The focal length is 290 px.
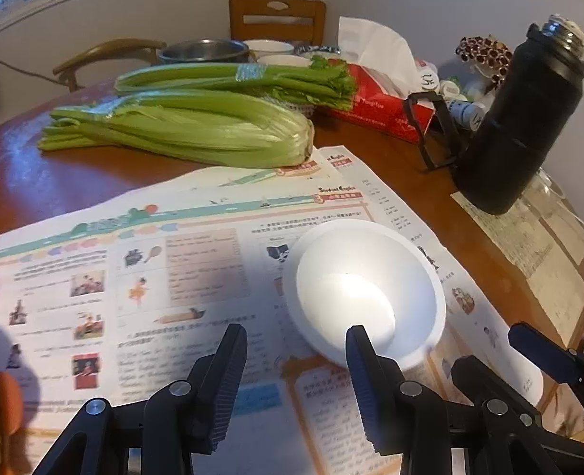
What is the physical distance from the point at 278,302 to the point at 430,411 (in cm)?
16.1

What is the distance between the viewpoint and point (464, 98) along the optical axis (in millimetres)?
531

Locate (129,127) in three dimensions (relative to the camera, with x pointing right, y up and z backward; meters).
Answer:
(-0.186, 0.128, -0.284)

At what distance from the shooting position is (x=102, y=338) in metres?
0.17

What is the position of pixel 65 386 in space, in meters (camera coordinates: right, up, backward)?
(-0.165, -0.103, -0.143)

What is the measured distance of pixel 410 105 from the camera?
32.4cm

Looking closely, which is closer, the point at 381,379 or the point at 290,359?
the point at 381,379

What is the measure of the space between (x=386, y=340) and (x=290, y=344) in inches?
2.61

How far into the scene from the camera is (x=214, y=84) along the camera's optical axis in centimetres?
35.2

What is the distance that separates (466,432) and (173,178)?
0.31 m

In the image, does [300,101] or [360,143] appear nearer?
[300,101]

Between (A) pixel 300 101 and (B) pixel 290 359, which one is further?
(A) pixel 300 101

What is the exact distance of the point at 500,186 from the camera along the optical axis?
31.3cm

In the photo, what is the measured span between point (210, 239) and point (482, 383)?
0.22 meters

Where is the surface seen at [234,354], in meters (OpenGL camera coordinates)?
(-0.021, -0.043, -0.101)

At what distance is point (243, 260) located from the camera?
9.26 inches

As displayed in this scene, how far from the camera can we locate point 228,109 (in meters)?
0.29

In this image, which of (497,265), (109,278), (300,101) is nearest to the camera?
(109,278)

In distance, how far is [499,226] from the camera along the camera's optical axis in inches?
13.04

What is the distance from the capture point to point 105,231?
234 millimetres

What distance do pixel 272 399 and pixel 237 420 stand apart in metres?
0.03

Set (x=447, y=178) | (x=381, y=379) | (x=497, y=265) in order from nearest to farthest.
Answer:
(x=381, y=379) < (x=497, y=265) < (x=447, y=178)

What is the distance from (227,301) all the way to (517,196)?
0.39m
